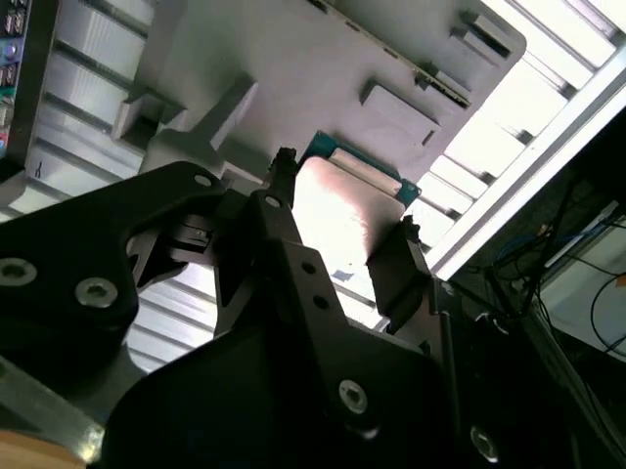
Operator: Estimate the camera's range to the spot at pixel (623, 343).
Robot: 1389mm
Operator: Distance between the spot at pixel (623, 343) and the spot at pixel (553, 358) please
Robot: 575mm
Operator: Check whether the distance from the camera to the spot at pixel (156, 314) is below 300mm. Write 1 for yes and 0 for no.
Robot: 0
Operator: Could you check if the spot at pixel (187, 52) is closer to the camera than 300mm? Write 1 for yes and 0 for no.
Robot: 1
Operator: Estimate the true distance between the spot at pixel (401, 258) and the spot at pixel (486, 29).
Robot: 171mm
Operator: Is it the spot at pixel (401, 258) or the spot at pixel (553, 358) that's closer to the camera?
Robot: the spot at pixel (401, 258)
Operator: How far does the camera sit from the spot at pixel (486, 29)?
Robot: 225mm
Operator: is the spot at pixel (587, 284) closer than 700mm to the camera
Write 1 for yes and 0 for no.
Robot: 0
